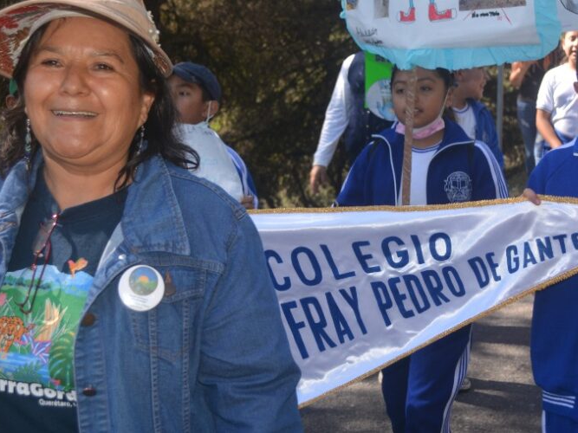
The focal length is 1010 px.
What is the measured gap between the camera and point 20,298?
6.95 ft

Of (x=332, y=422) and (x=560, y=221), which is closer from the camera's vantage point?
(x=560, y=221)

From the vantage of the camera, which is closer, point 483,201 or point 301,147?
point 483,201

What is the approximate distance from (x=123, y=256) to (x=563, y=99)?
6371 millimetres

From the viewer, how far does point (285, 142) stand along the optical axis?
13.0m

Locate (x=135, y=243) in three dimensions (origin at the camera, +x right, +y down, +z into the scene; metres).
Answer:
(-0.31, 0.06, 2.06)

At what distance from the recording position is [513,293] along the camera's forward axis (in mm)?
4140

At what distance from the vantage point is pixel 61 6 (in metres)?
2.16

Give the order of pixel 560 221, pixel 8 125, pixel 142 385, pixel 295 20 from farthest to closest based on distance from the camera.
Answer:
pixel 295 20, pixel 560 221, pixel 8 125, pixel 142 385

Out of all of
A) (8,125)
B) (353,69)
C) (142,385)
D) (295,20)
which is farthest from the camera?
(295,20)

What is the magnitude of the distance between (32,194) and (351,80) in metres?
5.12

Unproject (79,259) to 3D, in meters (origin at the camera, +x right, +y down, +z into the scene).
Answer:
(-0.44, 0.09, 2.12)

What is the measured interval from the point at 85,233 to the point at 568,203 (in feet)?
7.28

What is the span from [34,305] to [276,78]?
10.9m

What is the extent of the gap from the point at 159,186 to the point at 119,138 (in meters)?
0.16

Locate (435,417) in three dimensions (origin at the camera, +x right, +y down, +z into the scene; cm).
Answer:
(64, 88, 440)

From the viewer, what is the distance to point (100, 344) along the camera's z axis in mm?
2022

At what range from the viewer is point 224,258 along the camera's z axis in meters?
2.10

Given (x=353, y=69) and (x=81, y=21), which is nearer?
(x=81, y=21)

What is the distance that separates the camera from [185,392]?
207cm

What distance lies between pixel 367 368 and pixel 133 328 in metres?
2.35

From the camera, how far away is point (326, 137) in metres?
7.22

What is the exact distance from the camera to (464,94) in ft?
24.5
